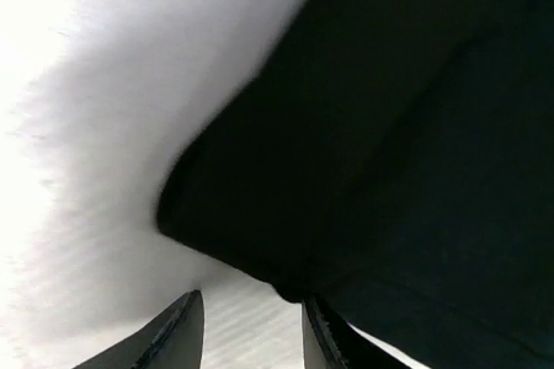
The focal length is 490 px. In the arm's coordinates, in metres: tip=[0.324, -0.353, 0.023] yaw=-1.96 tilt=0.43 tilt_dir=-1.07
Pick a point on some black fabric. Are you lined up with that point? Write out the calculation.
Black fabric: at (470, 208)
Spot straight below the gripper: (248, 286)
Error right in the picture ≈ 0.075 m
Error up in the picture ≈ 0.020 m
Picture right, in the arm's axes = (cos(yaw), sin(yaw)) = (cos(-1.96), sin(-1.96)) = (-0.379, -0.925)
Picture up, in the arm's axes = (-sin(yaw), cos(yaw)) = (0.925, -0.379)
Move = error right × picture right + error up × picture up = 0.075 × (-0.379, -0.925) + 0.020 × (0.925, -0.379) = (-0.010, -0.077) m
Goal = tip + move = (0.324, -0.353) + (-0.010, -0.077) = (0.314, -0.430) m
Length of the move = √((-0.010)² + (-0.077)²) = 0.078 m
Lined up (within 0.02 m)? 0.078 ≥ 0.02, so no
